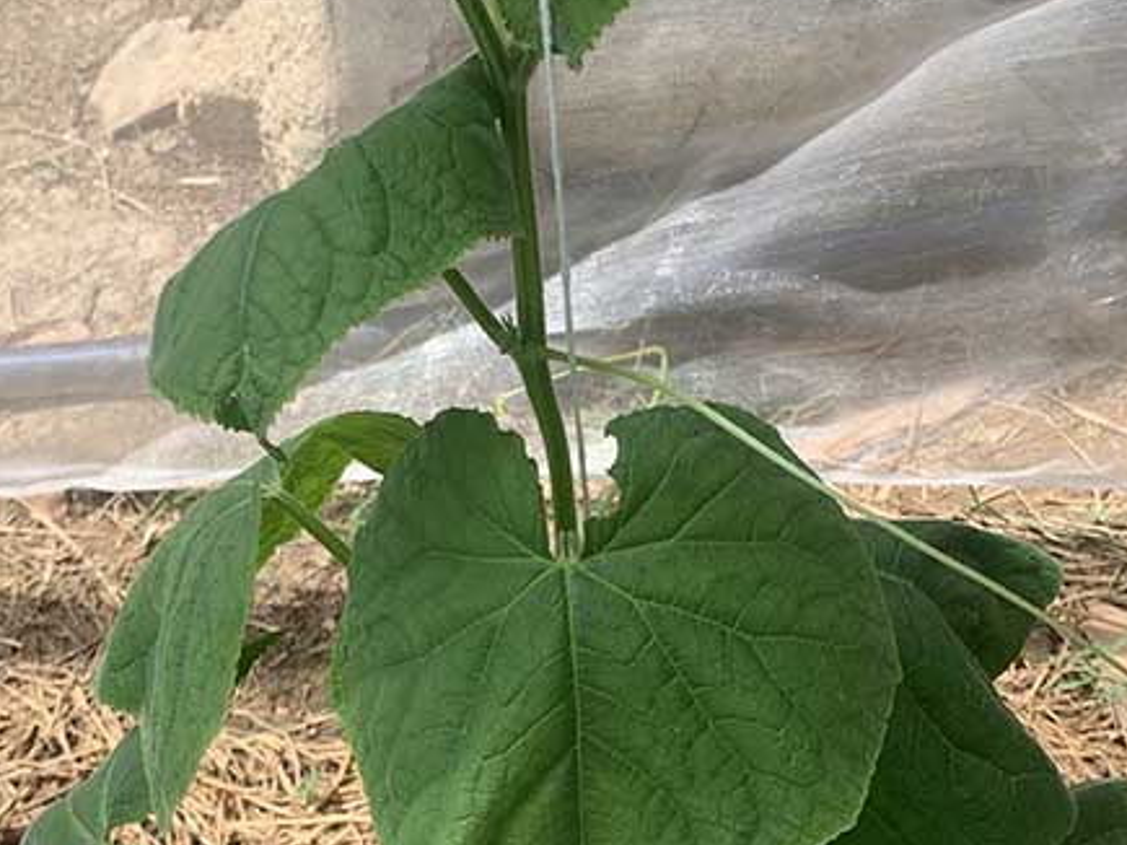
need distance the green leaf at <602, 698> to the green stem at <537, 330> Approx. 115mm
